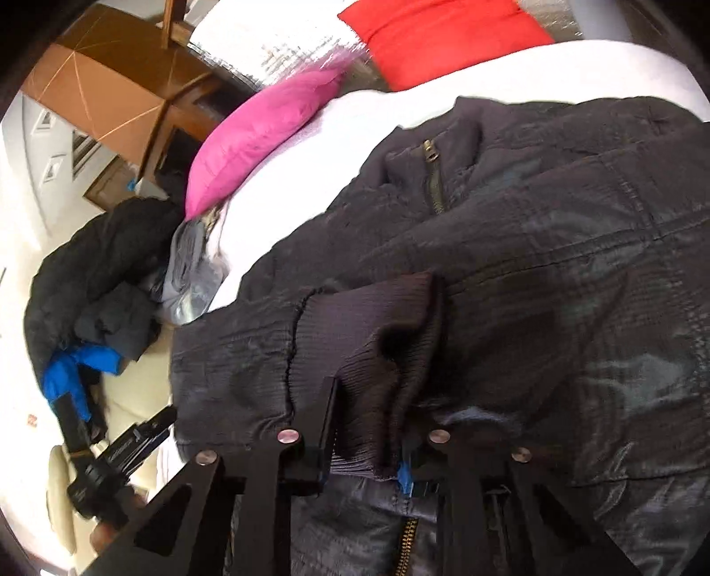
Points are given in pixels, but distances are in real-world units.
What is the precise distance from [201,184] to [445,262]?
549 millimetres

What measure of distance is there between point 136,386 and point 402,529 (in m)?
0.699

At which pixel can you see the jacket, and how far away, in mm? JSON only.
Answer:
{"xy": [554, 247], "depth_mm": 88}

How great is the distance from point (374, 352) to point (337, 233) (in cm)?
14.6

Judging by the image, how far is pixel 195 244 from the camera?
55.4 centimetres

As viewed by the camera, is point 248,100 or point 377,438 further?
point 248,100

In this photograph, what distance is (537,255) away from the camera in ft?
0.302

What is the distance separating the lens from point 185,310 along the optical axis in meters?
0.546

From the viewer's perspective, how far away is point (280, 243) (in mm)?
300

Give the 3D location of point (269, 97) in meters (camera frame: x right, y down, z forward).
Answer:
(-0.166, -0.394, 0.372)

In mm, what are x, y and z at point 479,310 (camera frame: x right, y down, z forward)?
(49, 0, 103)

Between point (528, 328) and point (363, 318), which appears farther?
point (363, 318)

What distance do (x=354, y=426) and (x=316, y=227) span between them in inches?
8.44

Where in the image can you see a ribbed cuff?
(377, 319)

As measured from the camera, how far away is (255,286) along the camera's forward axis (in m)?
0.276

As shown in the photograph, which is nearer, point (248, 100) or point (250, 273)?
point (250, 273)

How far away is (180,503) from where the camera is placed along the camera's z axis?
4.8 centimetres

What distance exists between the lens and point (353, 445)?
104 mm

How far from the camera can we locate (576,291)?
0.078 m
